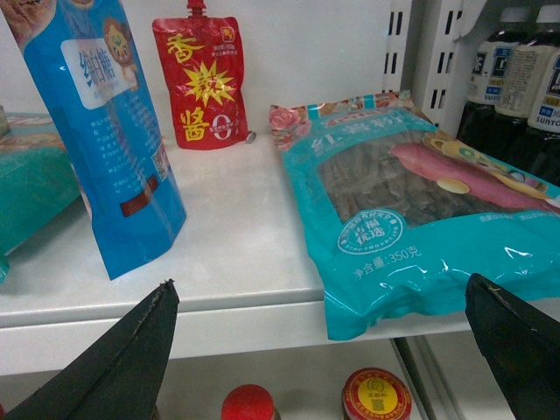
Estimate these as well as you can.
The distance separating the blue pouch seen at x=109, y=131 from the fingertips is 16.5 cm.
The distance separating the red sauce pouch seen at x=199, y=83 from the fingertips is 38.5 cm.
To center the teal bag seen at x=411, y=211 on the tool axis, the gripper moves 7.2 cm right and 4.1 cm down.
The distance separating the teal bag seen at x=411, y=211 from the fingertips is 14.8 cm.
